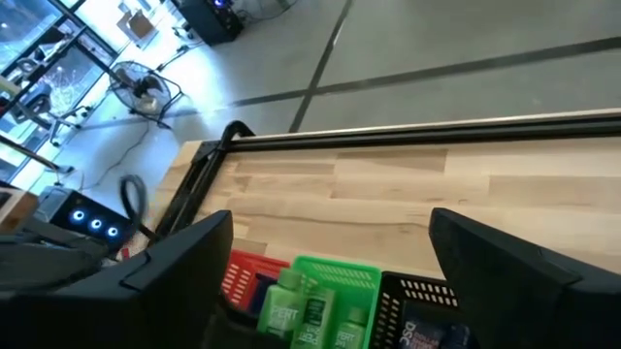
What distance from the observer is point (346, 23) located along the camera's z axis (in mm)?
2573

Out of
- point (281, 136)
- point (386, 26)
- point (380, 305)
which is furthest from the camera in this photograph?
point (386, 26)

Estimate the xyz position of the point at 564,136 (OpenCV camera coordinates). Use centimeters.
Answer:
(31.3, -4.5, 38.4)

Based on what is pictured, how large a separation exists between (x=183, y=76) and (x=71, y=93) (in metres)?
1.75

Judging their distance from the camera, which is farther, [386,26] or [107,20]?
[107,20]

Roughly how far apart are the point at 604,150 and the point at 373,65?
6.232 feet

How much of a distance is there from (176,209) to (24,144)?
4.53 m

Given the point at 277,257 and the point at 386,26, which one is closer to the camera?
the point at 277,257

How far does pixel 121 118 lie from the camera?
12.225 feet

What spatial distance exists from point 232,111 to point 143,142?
112.4 cm

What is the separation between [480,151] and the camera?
42.3 cm

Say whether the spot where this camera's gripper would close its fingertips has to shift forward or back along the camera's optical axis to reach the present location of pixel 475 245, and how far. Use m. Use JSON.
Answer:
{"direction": "back", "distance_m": 0.026}

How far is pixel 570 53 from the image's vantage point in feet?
4.89

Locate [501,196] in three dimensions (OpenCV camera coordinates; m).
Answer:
(0.233, 0.028, 0.380)

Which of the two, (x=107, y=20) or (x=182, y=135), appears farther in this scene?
(x=107, y=20)

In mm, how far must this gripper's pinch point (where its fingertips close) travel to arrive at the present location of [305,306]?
319

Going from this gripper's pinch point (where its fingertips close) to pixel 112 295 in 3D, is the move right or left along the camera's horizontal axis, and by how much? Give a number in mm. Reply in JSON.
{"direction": "left", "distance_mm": 45}

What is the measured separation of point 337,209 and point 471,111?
4.504 feet

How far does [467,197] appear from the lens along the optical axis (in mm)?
398

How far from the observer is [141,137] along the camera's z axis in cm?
321.9

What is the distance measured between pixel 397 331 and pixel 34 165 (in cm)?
499.0

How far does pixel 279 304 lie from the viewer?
0.38 meters

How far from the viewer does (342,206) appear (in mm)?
481

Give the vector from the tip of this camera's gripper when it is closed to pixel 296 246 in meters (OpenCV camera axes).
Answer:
(-0.030, 0.094, 0.372)

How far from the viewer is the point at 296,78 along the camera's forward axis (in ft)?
8.26

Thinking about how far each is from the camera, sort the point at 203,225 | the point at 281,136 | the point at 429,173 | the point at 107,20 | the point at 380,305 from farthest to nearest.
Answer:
1. the point at 107,20
2. the point at 281,136
3. the point at 429,173
4. the point at 380,305
5. the point at 203,225

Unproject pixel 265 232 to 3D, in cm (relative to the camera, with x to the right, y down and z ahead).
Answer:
(-7.3, 9.9, 52.7)
